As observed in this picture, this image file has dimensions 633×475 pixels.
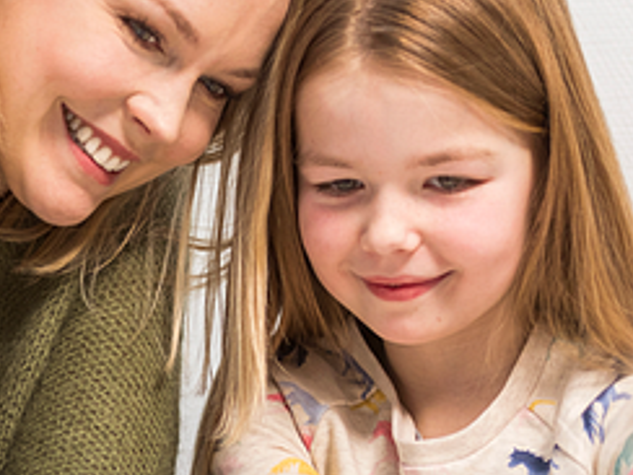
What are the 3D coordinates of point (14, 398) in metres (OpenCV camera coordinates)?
(-0.20, 0.11, 0.92)

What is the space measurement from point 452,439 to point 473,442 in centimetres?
1

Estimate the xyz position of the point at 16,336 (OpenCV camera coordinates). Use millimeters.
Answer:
(-207, 68, 947)

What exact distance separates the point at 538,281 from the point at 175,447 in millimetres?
270

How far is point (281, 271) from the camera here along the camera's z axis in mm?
1008

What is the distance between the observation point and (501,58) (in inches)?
36.7

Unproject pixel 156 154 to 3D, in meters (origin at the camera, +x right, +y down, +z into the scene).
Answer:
(-0.11, -0.06, 0.94)

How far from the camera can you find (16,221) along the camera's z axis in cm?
99

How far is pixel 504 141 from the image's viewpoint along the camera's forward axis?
93 centimetres

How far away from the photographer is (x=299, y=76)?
0.95 m

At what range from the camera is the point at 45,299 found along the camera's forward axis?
3.13 ft

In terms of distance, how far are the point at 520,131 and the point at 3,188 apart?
347 millimetres

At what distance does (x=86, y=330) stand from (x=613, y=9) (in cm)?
62

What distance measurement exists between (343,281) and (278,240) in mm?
84

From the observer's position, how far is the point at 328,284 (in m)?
0.94

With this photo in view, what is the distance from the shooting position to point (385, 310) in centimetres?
92

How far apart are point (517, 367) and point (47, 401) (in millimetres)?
319

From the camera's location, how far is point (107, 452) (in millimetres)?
883
